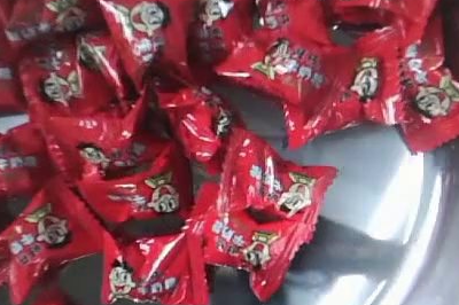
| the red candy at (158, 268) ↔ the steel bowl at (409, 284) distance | 88 mm |
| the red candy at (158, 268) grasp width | 22 mm |
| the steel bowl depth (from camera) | 199 mm |
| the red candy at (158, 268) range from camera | 193 mm |
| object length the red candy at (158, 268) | 36 mm |
